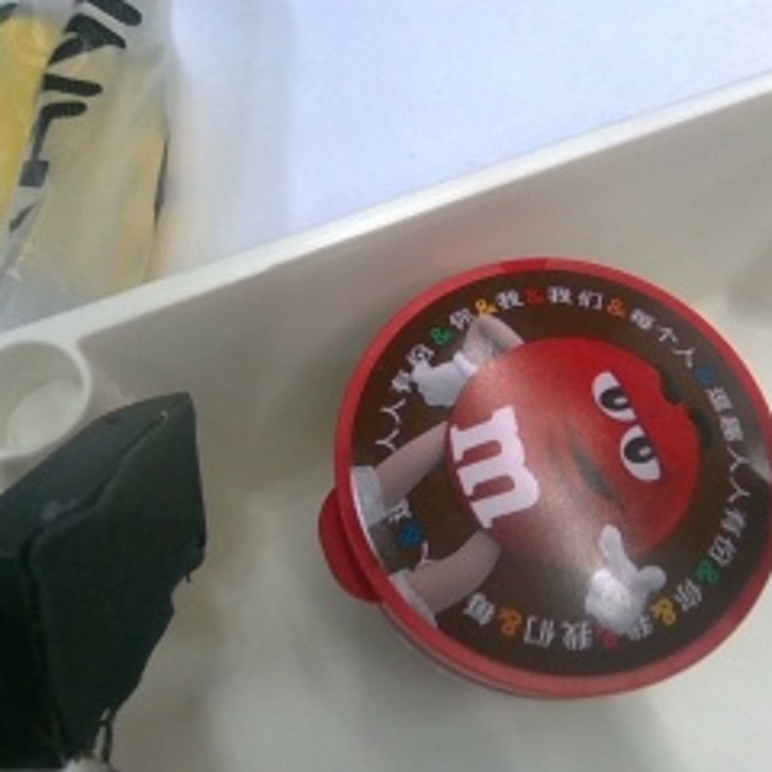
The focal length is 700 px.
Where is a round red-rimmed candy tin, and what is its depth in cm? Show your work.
Pixel: (554, 506)
Edges: (519, 693), (599, 269)
Size in the image = √((599 - 519)² + (693 - 269)²) = 431 px
Actual size ≈ 6.3 cm
Distance = focal length · actual size / size in the image = 700 · 6.3 / 431 = 10.2 cm
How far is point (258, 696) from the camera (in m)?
0.150
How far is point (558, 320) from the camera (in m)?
0.106
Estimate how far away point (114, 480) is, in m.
0.071
